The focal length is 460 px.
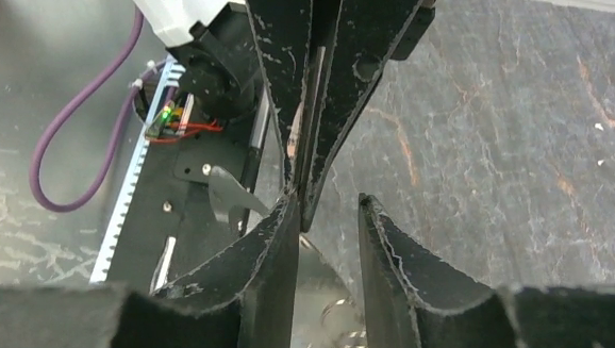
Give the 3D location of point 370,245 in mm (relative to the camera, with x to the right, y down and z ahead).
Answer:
(15, 16, 105)

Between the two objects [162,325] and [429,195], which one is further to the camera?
[429,195]

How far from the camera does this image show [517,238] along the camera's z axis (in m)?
0.464

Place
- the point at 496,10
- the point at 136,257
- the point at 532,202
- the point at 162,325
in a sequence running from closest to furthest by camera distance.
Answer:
the point at 162,325 → the point at 136,257 → the point at 532,202 → the point at 496,10

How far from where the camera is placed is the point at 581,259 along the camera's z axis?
458 millimetres

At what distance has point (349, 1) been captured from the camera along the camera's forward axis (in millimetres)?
117

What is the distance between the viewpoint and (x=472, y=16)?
57.3cm

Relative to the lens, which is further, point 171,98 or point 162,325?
point 171,98

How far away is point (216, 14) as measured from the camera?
14.54 inches

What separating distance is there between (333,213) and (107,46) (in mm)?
326

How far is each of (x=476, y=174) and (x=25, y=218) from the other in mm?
459

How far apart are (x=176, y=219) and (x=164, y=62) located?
19.0 cm

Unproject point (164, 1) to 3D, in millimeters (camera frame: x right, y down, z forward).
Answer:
(-108, -130, 347)

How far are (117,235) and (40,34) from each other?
27.0 centimetres

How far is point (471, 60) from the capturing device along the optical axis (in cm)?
54.7

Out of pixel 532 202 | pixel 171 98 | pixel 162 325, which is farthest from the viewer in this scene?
pixel 171 98

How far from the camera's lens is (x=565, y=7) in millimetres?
583

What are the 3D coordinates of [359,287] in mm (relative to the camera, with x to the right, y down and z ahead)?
(50, 109, 444)

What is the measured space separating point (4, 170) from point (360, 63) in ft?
1.538

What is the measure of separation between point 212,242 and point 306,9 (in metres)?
0.362

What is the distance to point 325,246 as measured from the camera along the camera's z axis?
1.503 ft

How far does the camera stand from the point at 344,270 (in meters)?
0.450

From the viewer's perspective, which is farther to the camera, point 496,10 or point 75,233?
point 496,10
